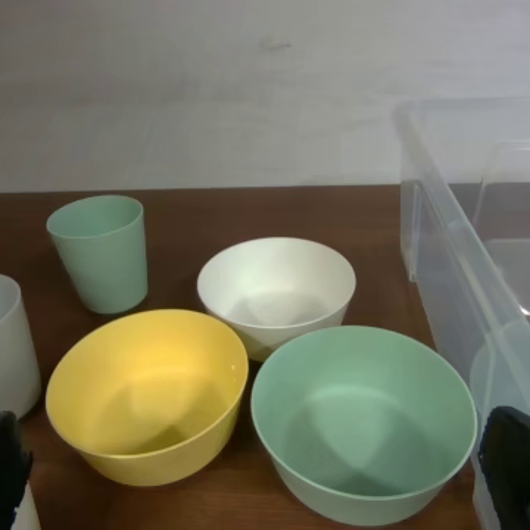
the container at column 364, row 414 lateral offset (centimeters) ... right by 6.7
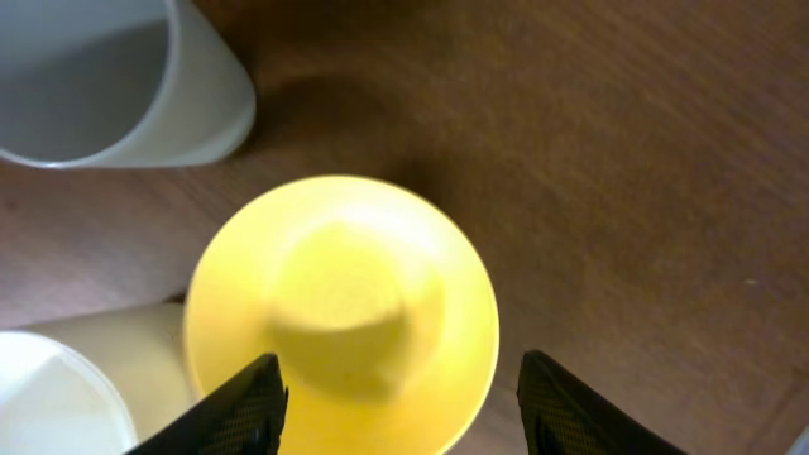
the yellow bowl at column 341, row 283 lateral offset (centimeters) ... left by 3.1
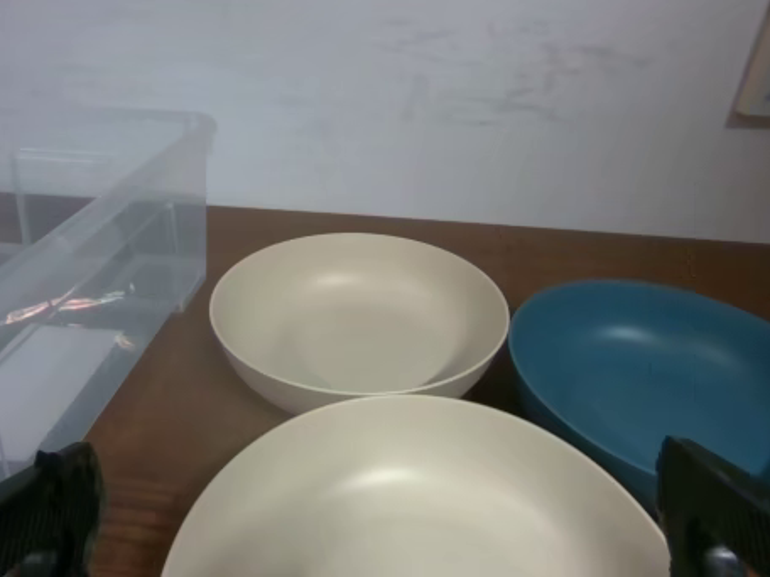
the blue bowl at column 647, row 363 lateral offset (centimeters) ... right by 20.1
